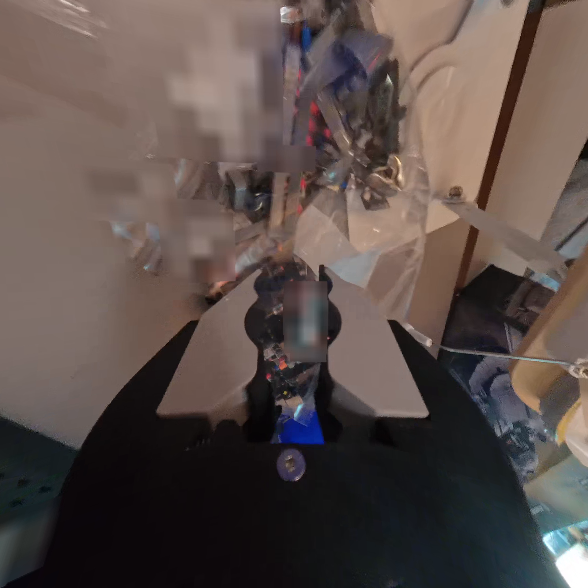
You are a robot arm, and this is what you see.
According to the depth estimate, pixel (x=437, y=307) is 386 mm from the camera.
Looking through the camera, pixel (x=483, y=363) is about 394 mm away.
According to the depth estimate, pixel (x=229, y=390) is 67 mm from the camera.
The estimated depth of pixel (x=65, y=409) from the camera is 215 mm.
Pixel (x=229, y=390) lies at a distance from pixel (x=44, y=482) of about 296 mm.
